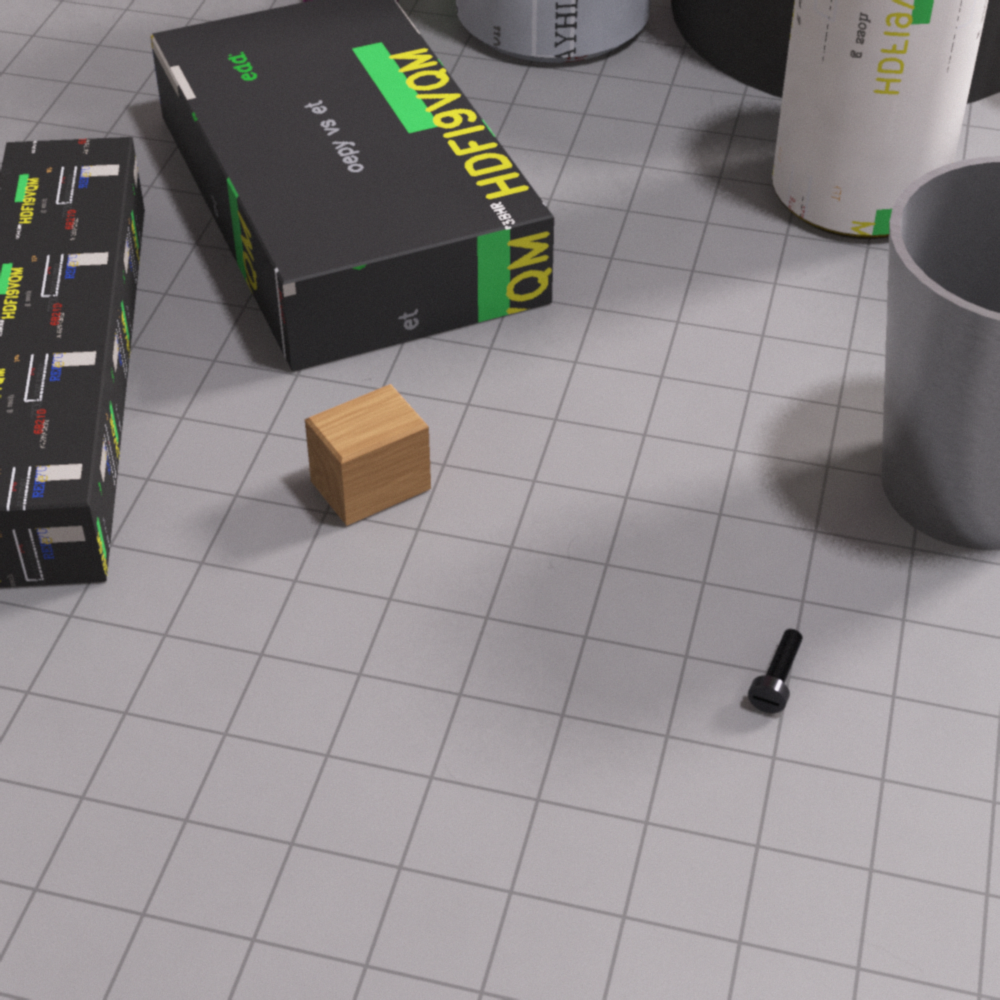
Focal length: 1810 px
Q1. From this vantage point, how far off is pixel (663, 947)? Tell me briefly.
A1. I'd say 46.5 centimetres.

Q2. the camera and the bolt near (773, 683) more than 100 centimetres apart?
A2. No

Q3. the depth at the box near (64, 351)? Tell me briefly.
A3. That's 57.8 centimetres.

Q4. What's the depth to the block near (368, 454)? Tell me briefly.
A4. Looks like 55.5 centimetres.

